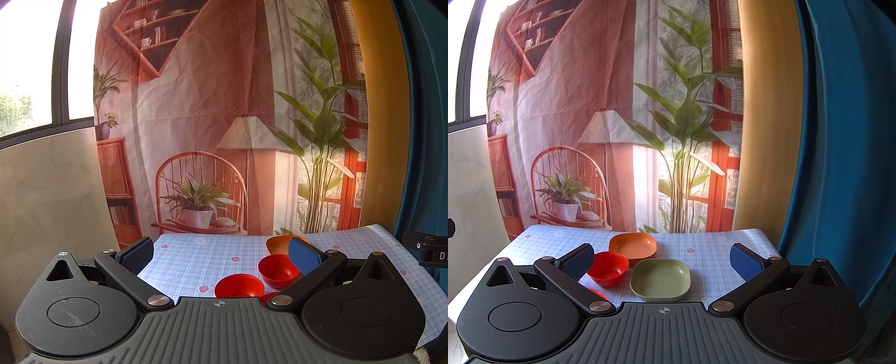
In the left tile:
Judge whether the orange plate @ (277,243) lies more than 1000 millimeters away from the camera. No
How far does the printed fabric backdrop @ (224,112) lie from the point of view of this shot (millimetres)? 763 millimeters
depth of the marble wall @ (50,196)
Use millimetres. 857 millimeters
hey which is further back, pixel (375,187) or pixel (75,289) Pixel (375,187)
